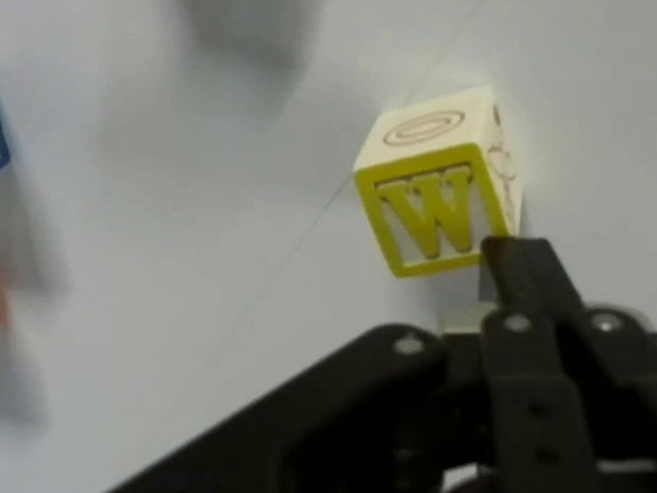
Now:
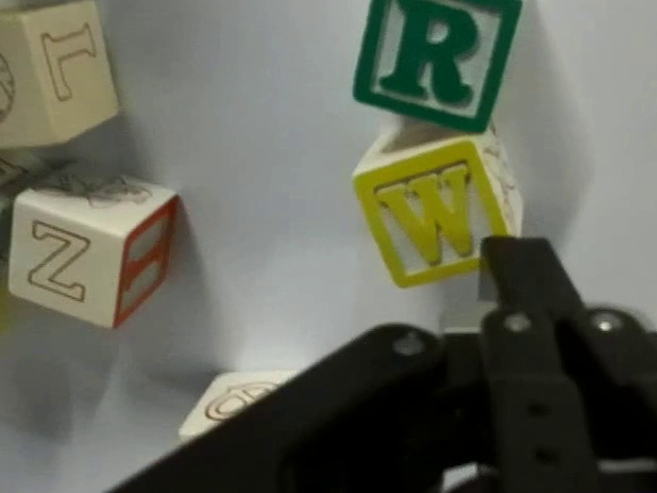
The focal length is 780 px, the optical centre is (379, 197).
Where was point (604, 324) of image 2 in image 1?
on the gripper
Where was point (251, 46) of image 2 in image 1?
out of view
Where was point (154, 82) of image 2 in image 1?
out of view
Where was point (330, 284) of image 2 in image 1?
out of view
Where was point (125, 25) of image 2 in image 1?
out of view
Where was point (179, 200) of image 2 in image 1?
out of view
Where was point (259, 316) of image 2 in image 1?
out of view
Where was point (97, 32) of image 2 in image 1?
out of view
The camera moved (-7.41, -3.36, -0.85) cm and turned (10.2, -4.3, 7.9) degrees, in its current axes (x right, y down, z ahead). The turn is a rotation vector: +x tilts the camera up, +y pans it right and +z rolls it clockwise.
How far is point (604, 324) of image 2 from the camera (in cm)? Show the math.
Same point in image 1: it moves with the camera, so can't triangulate
Depth by eye ~ 12.7 cm
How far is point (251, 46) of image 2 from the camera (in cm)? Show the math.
Same point in image 1: out of view, so can't triangulate
Depth by eye ~ 20.5 cm
